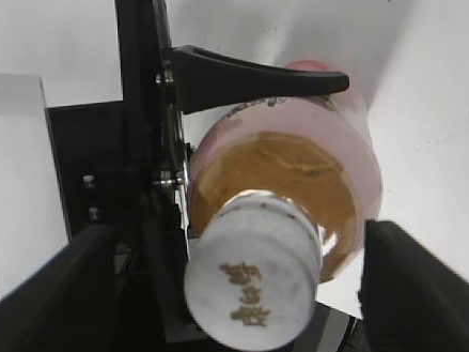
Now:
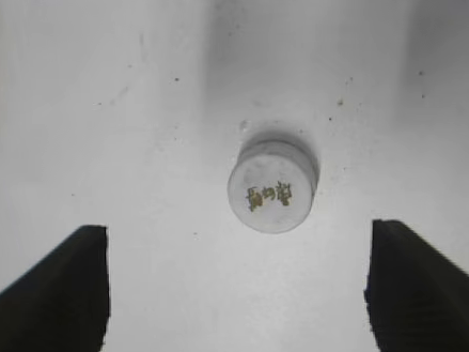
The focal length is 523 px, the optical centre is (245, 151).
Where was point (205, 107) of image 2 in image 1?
out of view
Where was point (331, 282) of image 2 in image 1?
out of view
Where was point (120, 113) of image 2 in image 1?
[444, 151]
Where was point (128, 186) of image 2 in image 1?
[429, 194]
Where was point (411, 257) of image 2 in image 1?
on the gripper
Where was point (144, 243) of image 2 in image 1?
[425, 230]
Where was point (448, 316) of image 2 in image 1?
on the gripper
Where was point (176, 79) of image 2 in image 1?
out of view
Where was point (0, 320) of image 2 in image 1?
on the gripper
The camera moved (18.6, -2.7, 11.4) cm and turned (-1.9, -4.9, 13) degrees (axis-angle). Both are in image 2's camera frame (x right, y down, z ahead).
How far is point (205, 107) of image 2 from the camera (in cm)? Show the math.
Same point in image 1: out of view, so can't triangulate
Estimated depth ≈ 18.1 cm
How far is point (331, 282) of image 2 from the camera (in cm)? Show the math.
Same point in image 1: out of view, so can't triangulate
Estimated depth ≈ 19.2 cm
